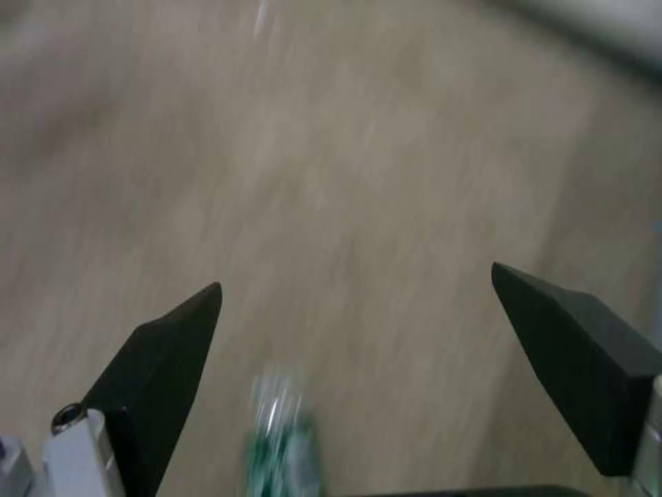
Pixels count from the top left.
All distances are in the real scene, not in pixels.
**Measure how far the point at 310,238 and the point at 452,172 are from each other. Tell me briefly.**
The distance is about 9.8 inches.

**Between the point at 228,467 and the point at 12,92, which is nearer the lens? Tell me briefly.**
The point at 228,467, I think.

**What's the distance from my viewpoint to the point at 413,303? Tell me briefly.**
It's about 15.8 inches away.

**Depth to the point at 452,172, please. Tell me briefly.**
Roughly 20.9 inches from the viewpoint.

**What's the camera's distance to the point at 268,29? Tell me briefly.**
That's 26.7 inches.

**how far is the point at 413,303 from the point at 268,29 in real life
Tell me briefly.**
Around 20.4 inches.

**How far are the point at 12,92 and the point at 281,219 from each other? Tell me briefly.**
approx 17.1 inches

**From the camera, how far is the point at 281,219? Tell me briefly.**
Around 17.3 inches.

